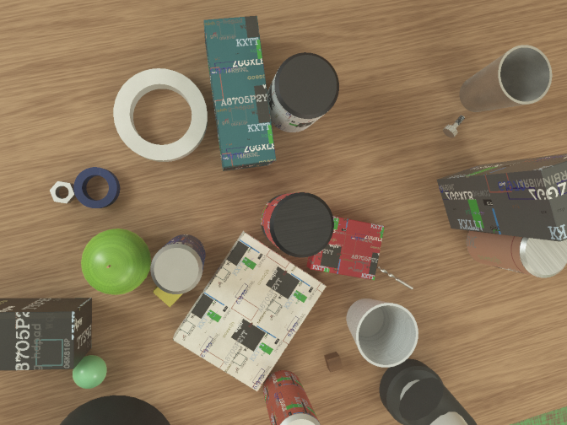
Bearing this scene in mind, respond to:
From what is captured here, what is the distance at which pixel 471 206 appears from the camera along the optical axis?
57.6 cm

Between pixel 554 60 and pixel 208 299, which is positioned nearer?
pixel 208 299

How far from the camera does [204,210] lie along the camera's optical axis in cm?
59.3

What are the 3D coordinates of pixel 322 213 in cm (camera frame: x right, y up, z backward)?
(4.4, -0.1, -50.4)

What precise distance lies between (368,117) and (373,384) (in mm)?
375

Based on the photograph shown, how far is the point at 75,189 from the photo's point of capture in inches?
21.63

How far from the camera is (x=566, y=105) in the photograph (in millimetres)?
668

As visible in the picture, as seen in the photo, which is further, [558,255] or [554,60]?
[554,60]

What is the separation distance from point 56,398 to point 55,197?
25.9 centimetres

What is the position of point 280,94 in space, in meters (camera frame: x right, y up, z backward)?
(-0.003, 0.130, -0.493)

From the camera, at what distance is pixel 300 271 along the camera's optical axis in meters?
0.585

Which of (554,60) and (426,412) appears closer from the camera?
(426,412)

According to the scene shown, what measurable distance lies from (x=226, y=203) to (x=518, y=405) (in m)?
0.524

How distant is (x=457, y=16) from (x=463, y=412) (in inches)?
20.79

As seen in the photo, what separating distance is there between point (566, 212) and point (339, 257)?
261mm

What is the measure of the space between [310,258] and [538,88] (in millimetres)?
357

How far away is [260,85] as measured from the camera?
52.2 cm

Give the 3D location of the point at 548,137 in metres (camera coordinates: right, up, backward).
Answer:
(0.390, 0.111, -0.665)

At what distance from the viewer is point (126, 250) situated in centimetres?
51.4

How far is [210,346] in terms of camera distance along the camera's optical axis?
0.570 metres

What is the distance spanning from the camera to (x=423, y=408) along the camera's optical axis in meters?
0.530
